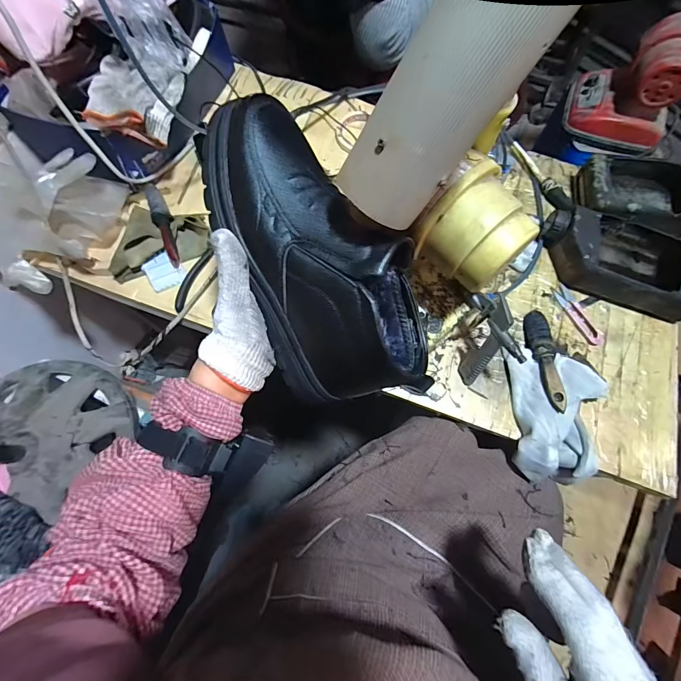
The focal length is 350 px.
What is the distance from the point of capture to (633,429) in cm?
45.6

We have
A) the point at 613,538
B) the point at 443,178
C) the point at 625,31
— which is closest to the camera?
the point at 443,178

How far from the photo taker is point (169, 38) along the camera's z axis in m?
0.501

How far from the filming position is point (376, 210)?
230 millimetres

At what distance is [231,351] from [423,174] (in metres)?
0.207

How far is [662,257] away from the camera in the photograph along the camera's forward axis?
51.3cm

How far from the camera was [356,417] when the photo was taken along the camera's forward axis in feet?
3.122

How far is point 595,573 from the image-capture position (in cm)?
82.8

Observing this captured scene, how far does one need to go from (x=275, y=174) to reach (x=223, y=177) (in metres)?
0.043

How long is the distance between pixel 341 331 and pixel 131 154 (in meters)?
0.465

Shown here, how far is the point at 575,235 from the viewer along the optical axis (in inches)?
18.81

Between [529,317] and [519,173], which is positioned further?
[519,173]

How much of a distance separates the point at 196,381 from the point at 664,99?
102.6cm

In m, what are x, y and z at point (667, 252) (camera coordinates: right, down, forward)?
(0.498, -0.134, 0.506)

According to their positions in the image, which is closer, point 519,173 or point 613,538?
point 519,173

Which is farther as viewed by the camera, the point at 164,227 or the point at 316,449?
the point at 316,449

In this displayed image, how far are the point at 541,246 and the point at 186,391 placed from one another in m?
0.529

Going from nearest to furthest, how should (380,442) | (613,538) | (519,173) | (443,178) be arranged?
(443,178)
(380,442)
(519,173)
(613,538)

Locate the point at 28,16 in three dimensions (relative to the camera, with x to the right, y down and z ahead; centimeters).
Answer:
(-41.1, -42.8, 47.2)

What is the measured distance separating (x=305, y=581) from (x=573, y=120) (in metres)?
1.059

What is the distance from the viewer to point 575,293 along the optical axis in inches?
20.52

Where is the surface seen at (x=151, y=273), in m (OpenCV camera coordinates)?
(-0.272, -0.098, 0.521)

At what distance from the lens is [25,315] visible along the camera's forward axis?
25.96 inches
